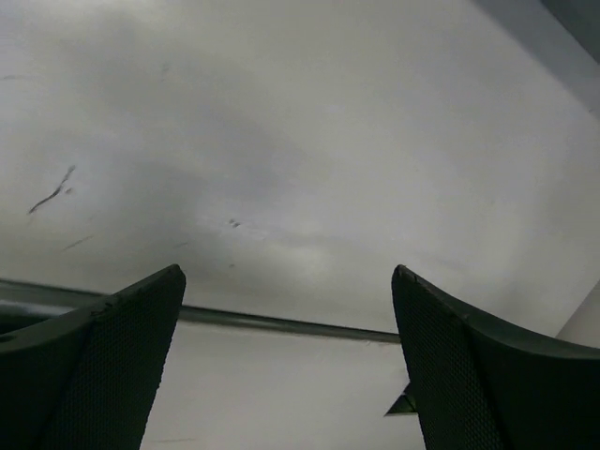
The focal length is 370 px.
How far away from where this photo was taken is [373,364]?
45.9 centimetres

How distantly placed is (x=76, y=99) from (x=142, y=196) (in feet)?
0.23

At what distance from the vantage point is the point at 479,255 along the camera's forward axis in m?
0.46

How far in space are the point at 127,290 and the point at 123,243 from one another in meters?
0.17

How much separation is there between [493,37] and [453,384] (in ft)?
1.10

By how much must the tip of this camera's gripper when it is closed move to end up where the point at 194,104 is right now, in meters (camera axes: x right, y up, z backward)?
(-0.063, 0.098, -0.092)

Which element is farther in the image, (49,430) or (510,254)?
(510,254)

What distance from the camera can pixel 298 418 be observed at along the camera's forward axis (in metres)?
0.45

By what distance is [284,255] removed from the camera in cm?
32.8

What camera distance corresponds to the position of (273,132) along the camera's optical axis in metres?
0.27

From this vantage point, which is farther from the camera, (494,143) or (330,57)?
(494,143)

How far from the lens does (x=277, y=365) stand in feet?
1.26

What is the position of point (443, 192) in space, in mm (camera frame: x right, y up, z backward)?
(148, 37, -378)

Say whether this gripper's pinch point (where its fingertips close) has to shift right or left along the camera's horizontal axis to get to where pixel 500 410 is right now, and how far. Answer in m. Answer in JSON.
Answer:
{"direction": "right", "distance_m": 0.043}

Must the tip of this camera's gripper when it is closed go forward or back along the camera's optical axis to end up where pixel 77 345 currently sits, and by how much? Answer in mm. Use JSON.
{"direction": "back", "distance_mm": 71}

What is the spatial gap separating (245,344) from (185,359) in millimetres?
56

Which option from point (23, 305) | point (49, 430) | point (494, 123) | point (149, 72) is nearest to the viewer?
point (49, 430)

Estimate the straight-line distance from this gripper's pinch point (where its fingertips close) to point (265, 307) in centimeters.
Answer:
20.7

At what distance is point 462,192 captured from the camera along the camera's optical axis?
39.0 centimetres

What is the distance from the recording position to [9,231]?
229 mm

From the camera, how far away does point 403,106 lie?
1.017 ft

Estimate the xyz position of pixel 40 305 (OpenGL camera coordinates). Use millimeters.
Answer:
(-182, -54, -255)

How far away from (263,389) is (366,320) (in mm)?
135

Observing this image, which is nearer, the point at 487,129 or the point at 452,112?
the point at 452,112

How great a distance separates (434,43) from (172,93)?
210mm

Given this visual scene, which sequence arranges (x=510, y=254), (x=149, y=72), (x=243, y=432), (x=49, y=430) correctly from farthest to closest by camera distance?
(x=510, y=254), (x=243, y=432), (x=149, y=72), (x=49, y=430)

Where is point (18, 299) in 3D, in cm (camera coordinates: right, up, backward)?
(-19.2, -4.8, -24.8)
